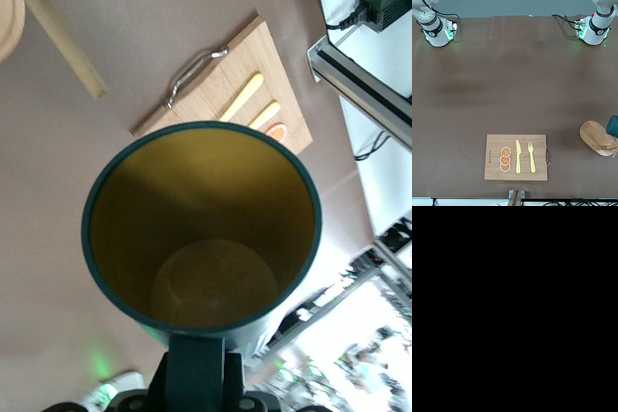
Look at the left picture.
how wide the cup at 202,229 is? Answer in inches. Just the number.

3.2

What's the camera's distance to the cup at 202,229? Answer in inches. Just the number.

8.3

